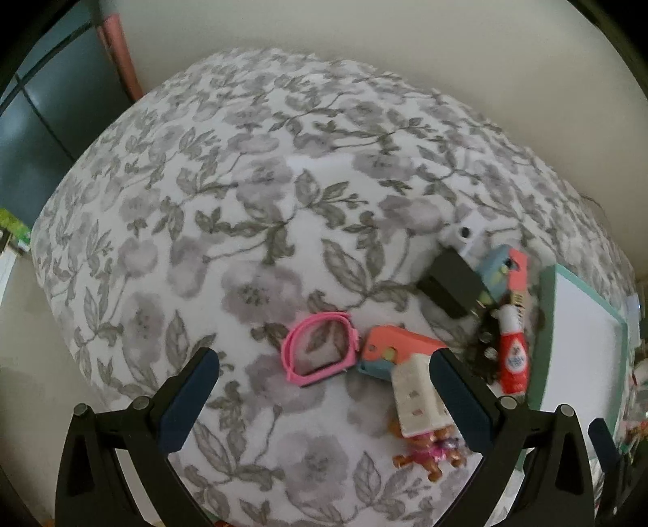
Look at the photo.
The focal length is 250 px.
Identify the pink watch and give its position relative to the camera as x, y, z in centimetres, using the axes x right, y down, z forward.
-2.6, 5.2, 18.5

